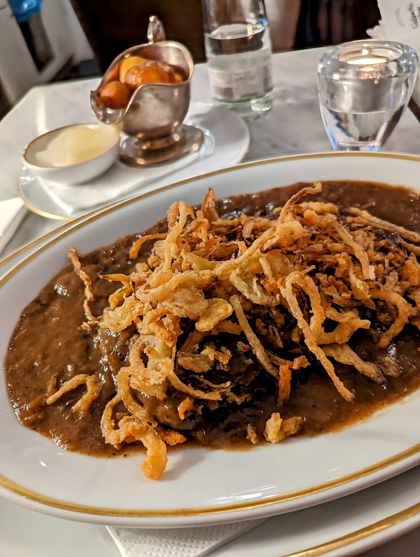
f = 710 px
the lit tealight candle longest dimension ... 3.6 cm
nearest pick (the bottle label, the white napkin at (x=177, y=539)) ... The white napkin
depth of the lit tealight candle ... 60.8 cm
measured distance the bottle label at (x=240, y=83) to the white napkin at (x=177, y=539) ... 46.0 cm
